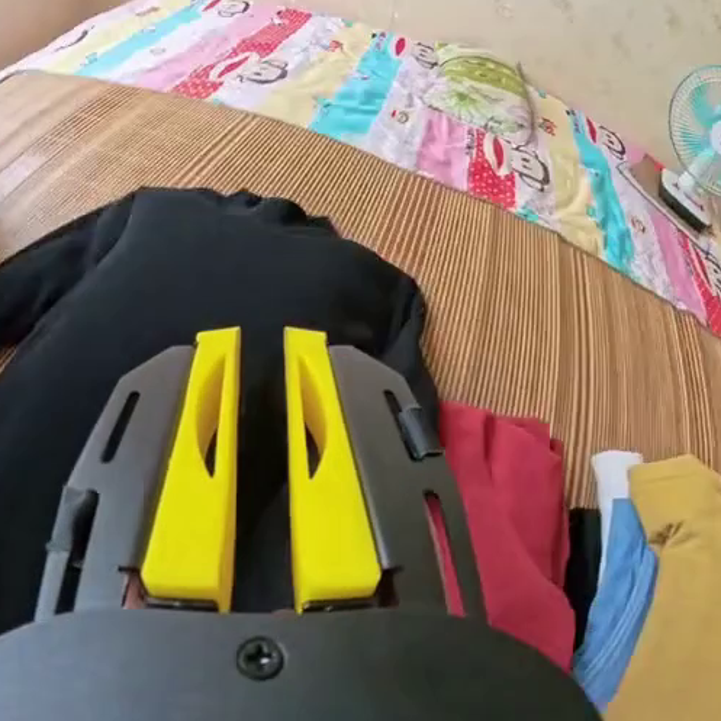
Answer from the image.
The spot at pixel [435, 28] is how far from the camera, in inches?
49.2 in
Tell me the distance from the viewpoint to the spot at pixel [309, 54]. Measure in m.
1.062 m
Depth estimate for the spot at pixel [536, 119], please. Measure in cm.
118.8 cm
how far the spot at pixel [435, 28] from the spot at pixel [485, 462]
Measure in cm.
156.3 cm
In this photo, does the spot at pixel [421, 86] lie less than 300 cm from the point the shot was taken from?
Yes
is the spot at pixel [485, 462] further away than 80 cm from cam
No
